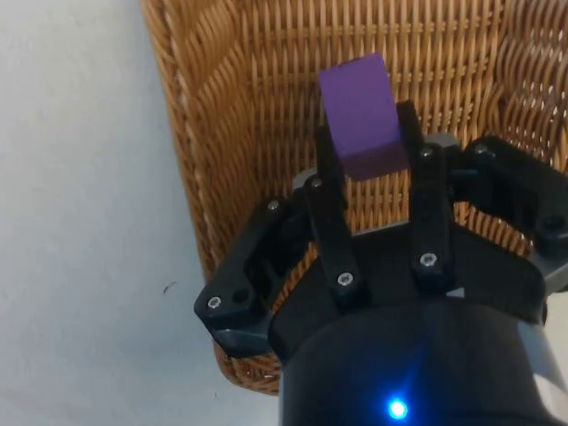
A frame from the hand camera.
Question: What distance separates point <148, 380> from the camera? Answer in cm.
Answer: 47.3cm

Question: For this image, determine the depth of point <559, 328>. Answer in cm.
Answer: 41.2cm

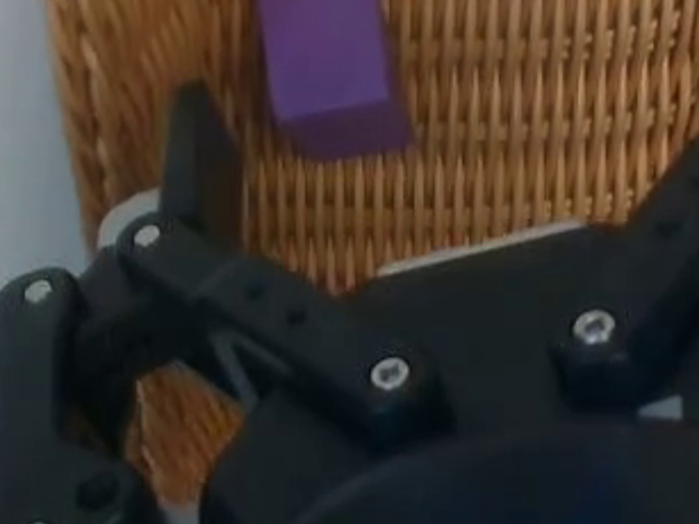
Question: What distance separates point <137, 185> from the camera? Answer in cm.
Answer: 33.1cm

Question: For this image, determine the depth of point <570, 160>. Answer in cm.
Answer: 38.1cm

